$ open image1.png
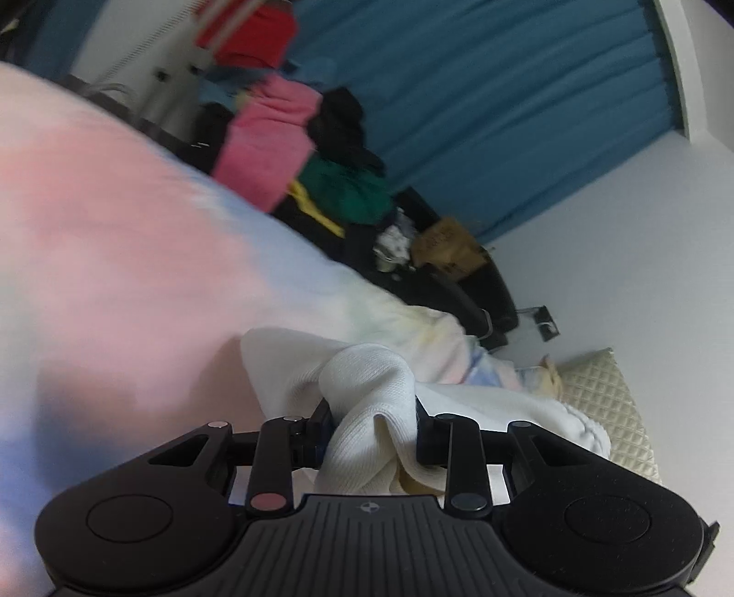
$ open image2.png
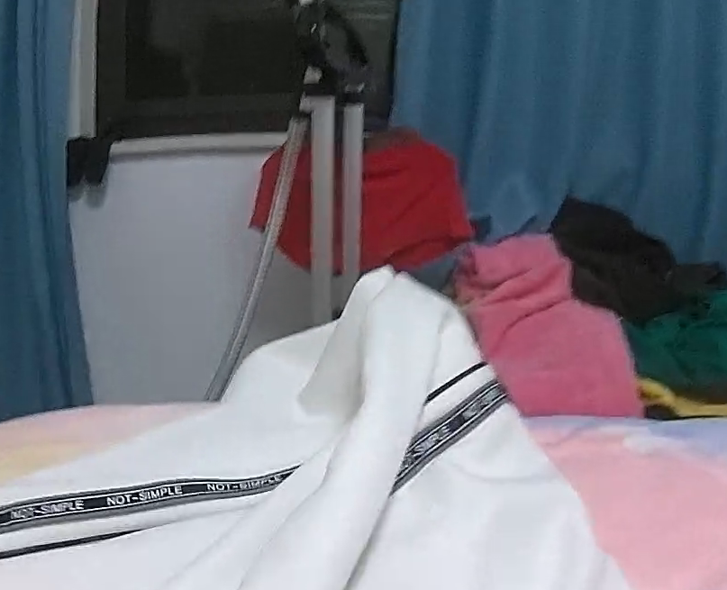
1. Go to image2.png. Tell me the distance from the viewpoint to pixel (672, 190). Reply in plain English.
The range from the camera to pixel (672, 190) is 162.9 cm.
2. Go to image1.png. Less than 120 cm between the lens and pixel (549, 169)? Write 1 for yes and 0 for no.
0
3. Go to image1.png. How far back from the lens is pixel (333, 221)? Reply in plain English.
Pixel (333, 221) sits 111.6 cm from the camera.
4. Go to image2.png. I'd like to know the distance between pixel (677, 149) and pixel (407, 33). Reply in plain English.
The segment joining pixel (677, 149) and pixel (407, 33) has a length of 74.5 cm.
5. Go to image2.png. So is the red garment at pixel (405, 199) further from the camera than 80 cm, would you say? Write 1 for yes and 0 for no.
1
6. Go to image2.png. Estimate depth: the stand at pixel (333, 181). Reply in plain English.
Looking through the camera, the stand at pixel (333, 181) is about 119.1 cm away.
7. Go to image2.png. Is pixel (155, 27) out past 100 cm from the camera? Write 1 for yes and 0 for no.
1
